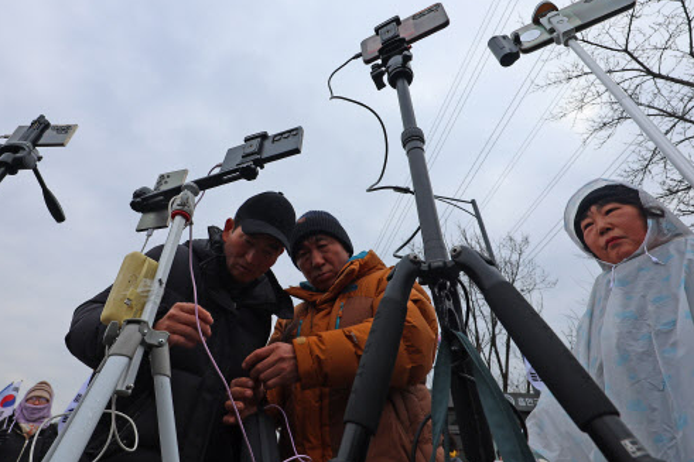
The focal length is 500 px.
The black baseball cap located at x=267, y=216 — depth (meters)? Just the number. 1.436
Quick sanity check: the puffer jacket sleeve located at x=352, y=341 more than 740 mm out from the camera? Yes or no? Yes.
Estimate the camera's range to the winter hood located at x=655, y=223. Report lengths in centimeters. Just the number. 127.2
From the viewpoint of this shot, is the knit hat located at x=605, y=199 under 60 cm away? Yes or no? No.
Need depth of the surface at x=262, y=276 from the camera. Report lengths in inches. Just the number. 57.4
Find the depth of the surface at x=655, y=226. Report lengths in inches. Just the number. 49.9
